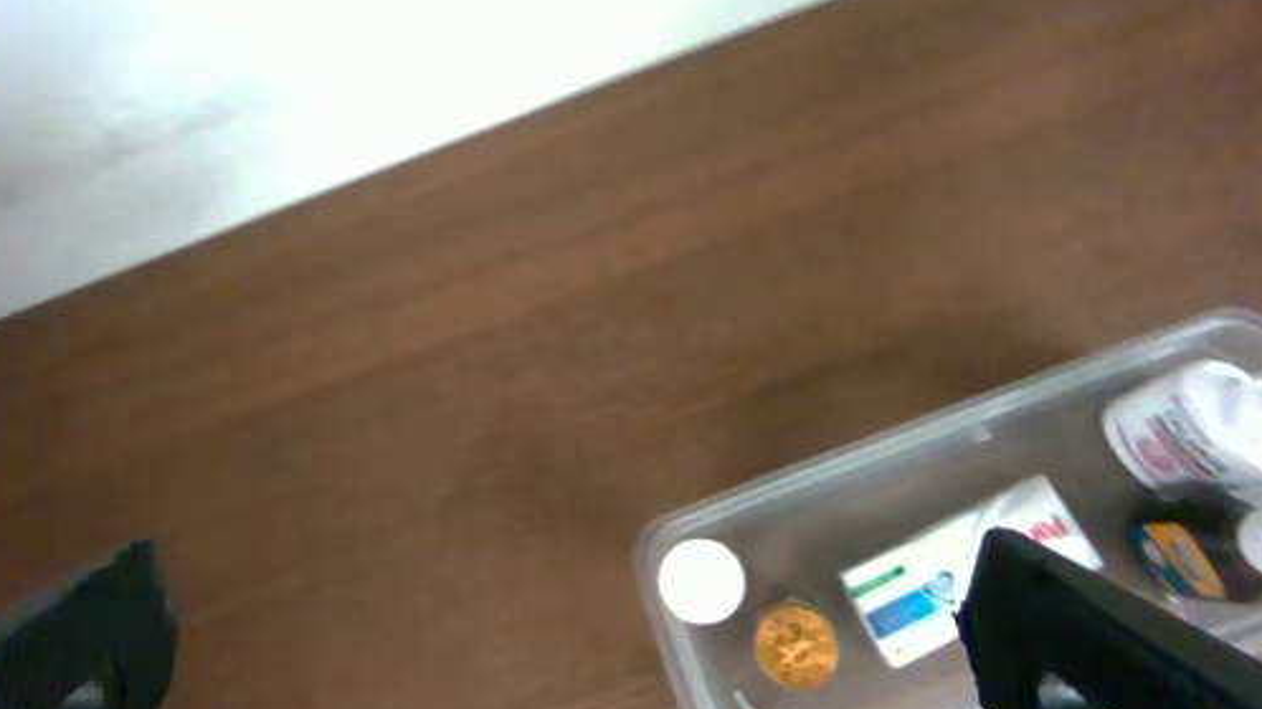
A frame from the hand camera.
In image terms, which way, right or left, should the gripper shift to go from the dark bottle seen at <1220, 548> over to the white cap seen at <703, 573>? -> Left
Ignoring the half of the frame that the dark bottle seen at <1220, 548> is in, which half remains to look at, left or right? -> Left
